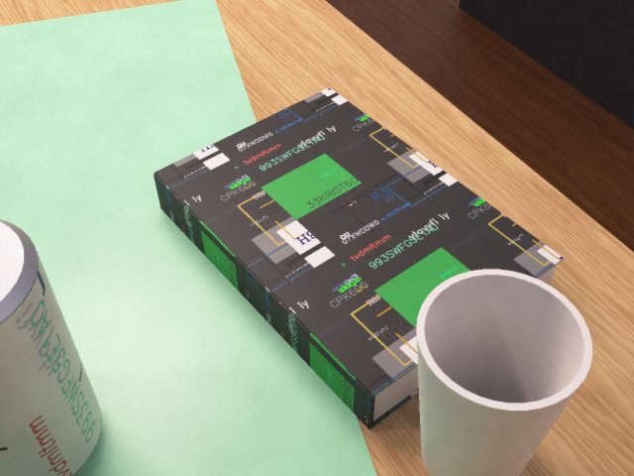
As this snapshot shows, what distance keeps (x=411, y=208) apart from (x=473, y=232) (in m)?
0.04

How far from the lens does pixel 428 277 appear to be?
1.320 feet

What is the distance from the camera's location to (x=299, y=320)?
1.262ft

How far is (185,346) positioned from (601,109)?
1.61 metres

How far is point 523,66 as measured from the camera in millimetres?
1918

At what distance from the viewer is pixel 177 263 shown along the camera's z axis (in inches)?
17.76

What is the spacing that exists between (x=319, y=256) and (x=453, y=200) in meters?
0.09

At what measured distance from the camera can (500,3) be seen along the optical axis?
1.96 metres

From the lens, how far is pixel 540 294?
1.041ft

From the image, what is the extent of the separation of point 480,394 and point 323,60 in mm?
315

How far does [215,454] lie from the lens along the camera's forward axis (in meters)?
0.37

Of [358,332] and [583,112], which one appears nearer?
[358,332]

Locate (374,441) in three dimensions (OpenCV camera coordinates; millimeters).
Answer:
(28, 98, 372)

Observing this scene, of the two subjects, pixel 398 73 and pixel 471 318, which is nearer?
pixel 471 318

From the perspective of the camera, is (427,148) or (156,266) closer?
(156,266)

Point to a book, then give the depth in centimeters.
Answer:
(341, 239), 42.2 centimeters

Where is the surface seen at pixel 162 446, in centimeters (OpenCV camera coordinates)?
(-7.4, 10.0, 37.1)

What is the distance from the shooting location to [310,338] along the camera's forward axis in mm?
381
